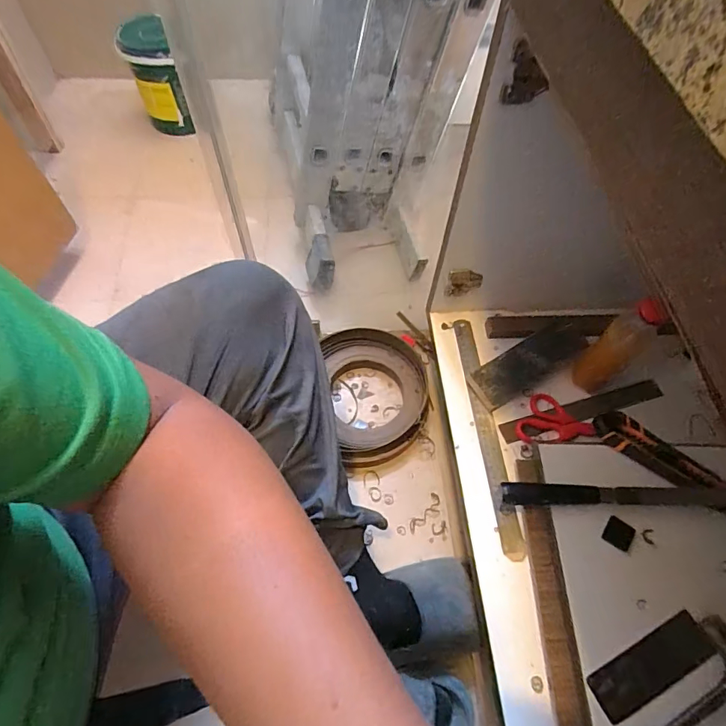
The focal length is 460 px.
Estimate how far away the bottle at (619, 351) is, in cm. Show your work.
Edge pixels: (660, 302), (577, 387)
Actual size ≈ 14.8 cm
Size in the image = sqrt((660 - 577)^2 + (387 - 302)^2) = 119 px
Distance = focal length * actual size / size in the image = 460 * 14.8 / 119 = 57.2 cm
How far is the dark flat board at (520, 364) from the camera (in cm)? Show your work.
Edge pixels: (477, 396), (579, 331)
Actual size ≈ 17.1 cm
Size in the image = sqrt((579 - 477)^2 + (396 - 331)^2) = 121 px
Distance = focal length * actual size / size in the image = 460 * 17.1 / 121 = 65.0 cm
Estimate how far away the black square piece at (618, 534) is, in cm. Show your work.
Edge pixels: (605, 525), (632, 542)
Actual size ≈ 3.5 cm
Size in the image = sqrt((632 - 605)^2 + (542 - 525)^2) = 32 px
Distance = focal length * actual size / size in the image = 460 * 3.5 / 32 = 50.3 cm
